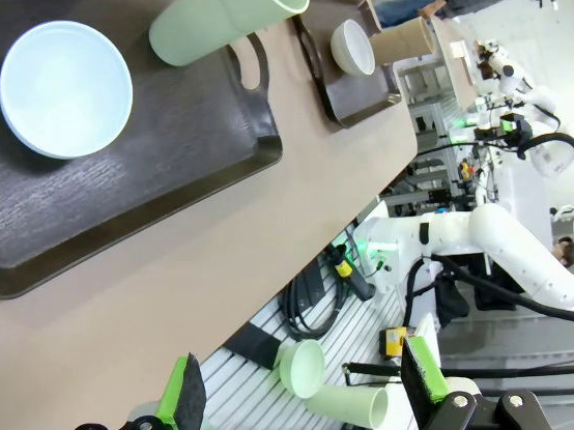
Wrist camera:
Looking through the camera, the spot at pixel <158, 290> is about 38 cm away.
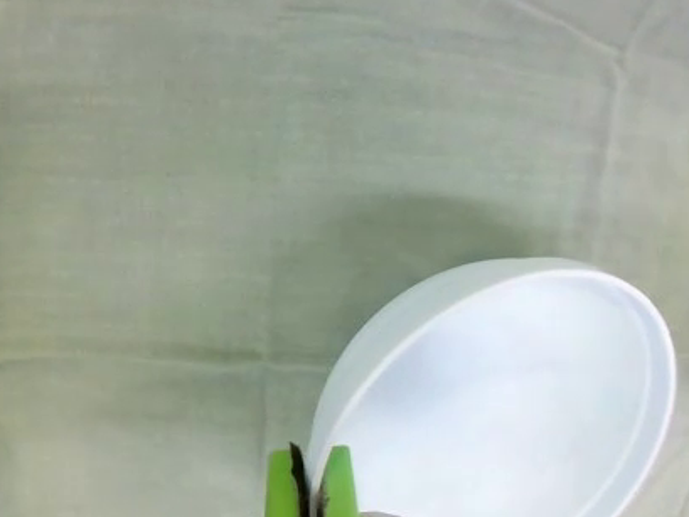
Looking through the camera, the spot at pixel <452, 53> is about 17 cm away.
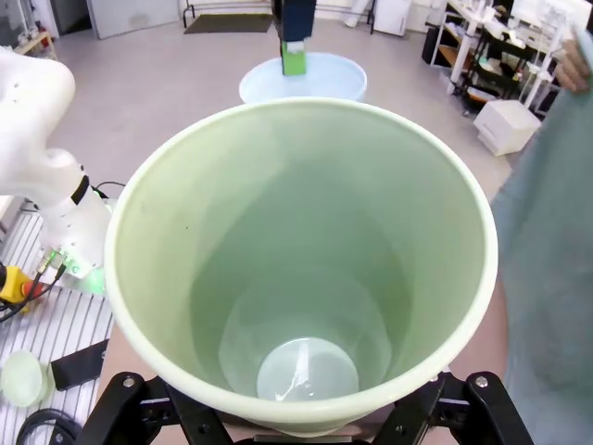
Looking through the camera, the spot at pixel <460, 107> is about 237 cm away.
